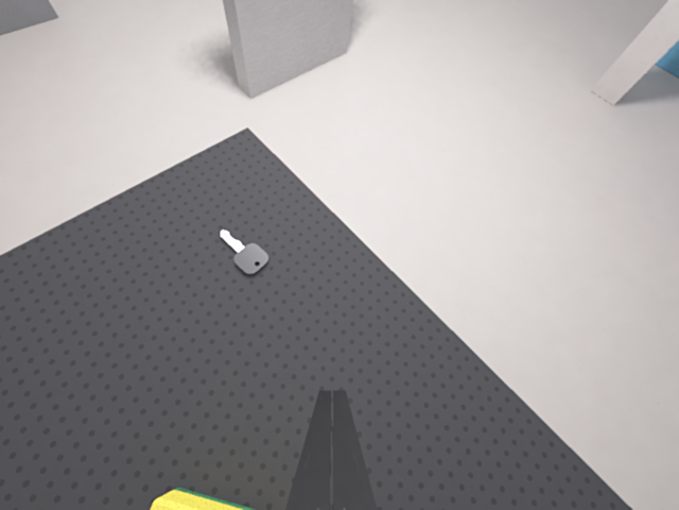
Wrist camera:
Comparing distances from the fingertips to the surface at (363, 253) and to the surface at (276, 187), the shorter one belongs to the surface at (363, 253).
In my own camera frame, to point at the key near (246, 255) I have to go up.
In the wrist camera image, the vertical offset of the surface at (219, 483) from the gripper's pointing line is 84 mm down.
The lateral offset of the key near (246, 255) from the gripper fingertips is 66 mm to the left.
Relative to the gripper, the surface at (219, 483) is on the left.
